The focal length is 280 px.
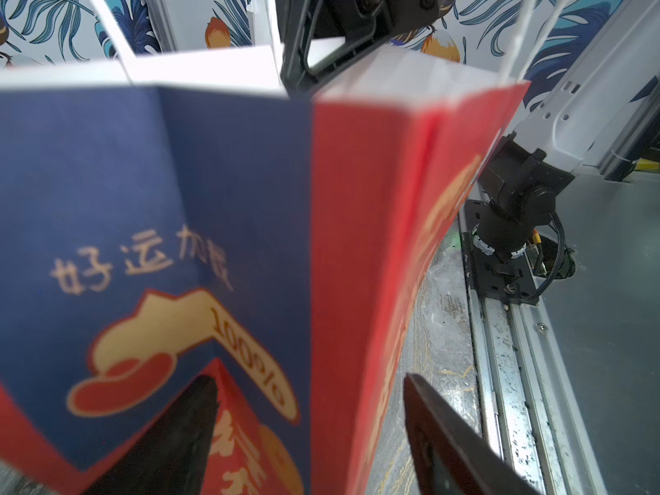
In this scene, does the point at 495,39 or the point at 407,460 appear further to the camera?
the point at 495,39

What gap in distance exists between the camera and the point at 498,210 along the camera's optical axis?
1.300 feet

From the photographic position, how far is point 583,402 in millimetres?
309

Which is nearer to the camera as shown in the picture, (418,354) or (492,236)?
(418,354)

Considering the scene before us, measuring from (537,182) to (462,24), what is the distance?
0.358 m

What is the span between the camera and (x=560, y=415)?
29.9cm

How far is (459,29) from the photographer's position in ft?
1.717

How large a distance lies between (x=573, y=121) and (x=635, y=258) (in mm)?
272

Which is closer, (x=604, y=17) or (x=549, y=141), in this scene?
(x=549, y=141)

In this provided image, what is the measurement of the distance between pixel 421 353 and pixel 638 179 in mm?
610

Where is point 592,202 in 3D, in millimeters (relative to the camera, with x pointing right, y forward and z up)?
(474, 535, 77)

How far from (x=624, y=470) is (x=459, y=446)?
337 mm

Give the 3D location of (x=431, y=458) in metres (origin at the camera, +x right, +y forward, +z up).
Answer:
(0.028, 0.084, -0.056)

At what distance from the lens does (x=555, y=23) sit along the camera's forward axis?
1.612ft

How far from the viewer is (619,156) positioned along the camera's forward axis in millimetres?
563

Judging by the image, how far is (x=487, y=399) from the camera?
306 millimetres

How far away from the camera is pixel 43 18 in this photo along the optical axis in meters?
0.432

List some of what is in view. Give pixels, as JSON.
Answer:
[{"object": "blue side panel", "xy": [113, 193]}]
